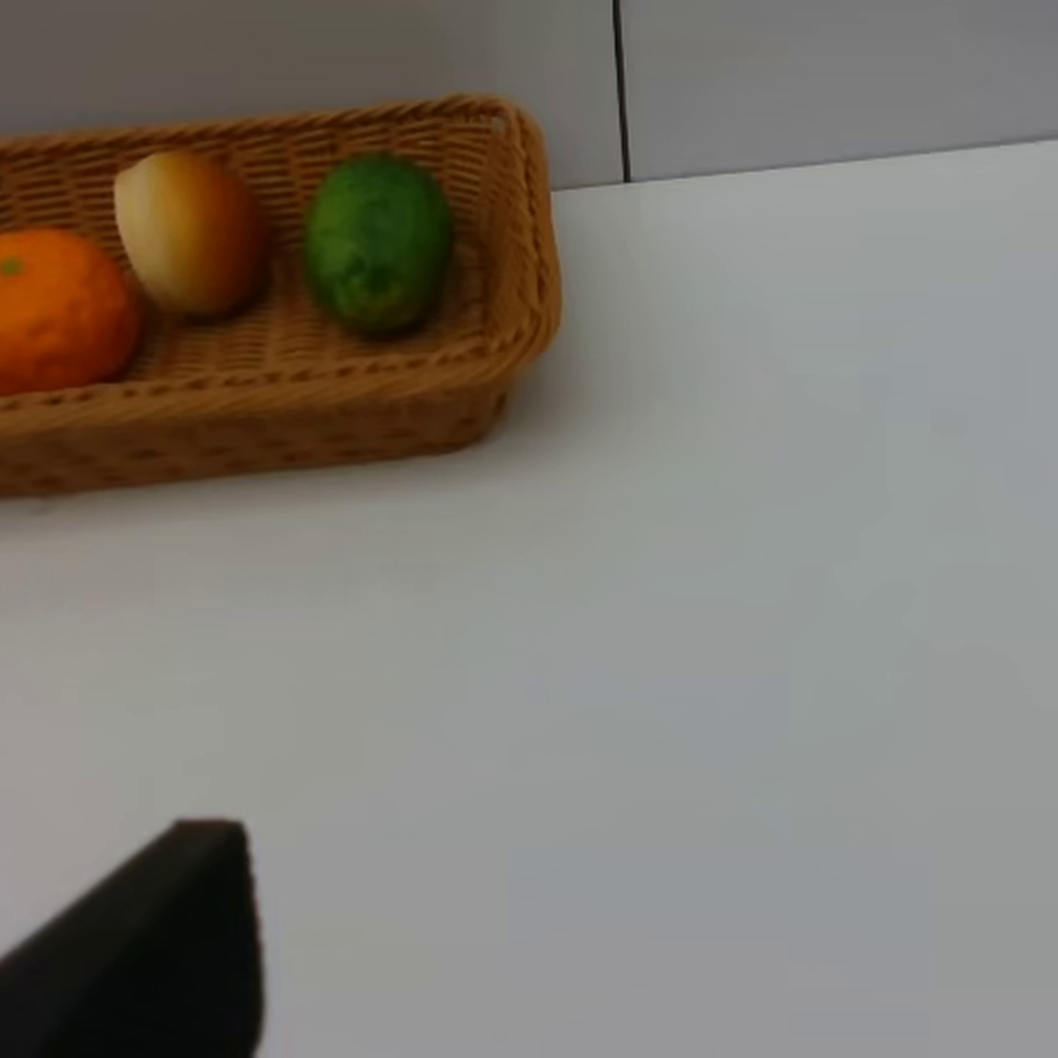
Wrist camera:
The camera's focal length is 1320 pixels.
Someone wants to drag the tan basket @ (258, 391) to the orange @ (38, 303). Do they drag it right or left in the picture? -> Left
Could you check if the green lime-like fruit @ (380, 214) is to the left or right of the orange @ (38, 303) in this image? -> Right
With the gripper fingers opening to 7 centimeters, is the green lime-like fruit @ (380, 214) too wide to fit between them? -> Nope
